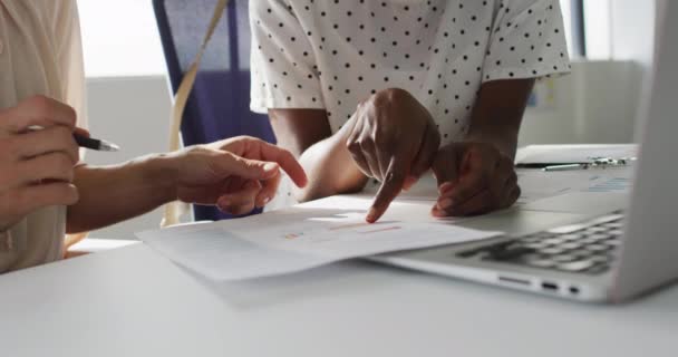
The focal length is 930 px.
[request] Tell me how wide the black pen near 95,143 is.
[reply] 0.9 centimetres
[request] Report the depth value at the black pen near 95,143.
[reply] 84.1 centimetres
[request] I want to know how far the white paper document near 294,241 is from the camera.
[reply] 69.8 centimetres
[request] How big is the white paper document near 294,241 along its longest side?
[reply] 26.6 centimetres
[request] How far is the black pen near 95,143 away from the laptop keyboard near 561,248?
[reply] 43.7 centimetres
